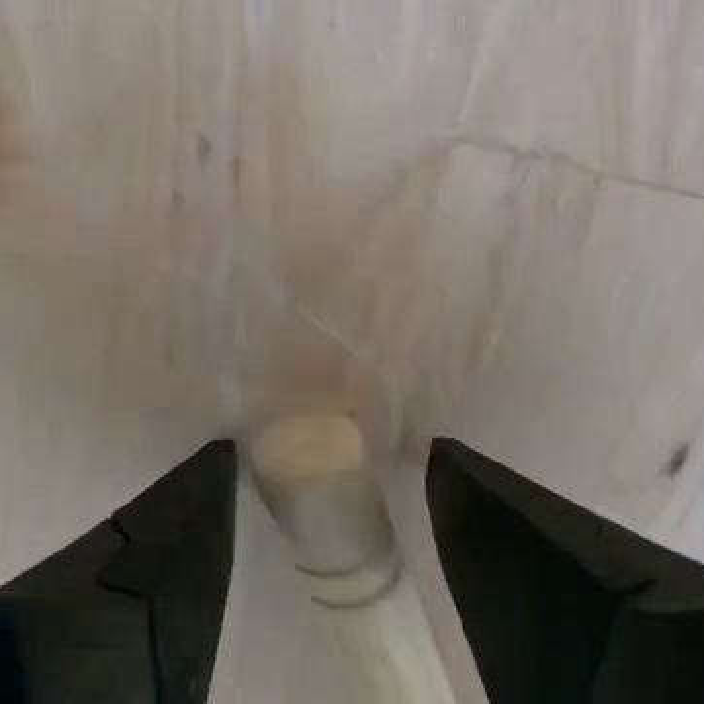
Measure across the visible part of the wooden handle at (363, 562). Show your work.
Physical size ≈ 2.0 cm
Opposite edges: (305, 583), (397, 550)
Apparent size = √((397 − 305)² + (583 − 550)²) = 98 px
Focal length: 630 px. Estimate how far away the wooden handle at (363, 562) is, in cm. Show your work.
Distance from the camera = focal length × physical size ÷ apparent size = 630 × 2.0 ÷ 98 = 12.9 cm
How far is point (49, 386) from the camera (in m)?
0.110
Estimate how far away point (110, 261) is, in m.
0.103
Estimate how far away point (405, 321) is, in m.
0.111
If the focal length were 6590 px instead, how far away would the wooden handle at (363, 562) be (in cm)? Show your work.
Distance from the camera = focal length × physical size ÷ apparent size = 6590 × 2.0 ÷ 98 = 134.5 cm
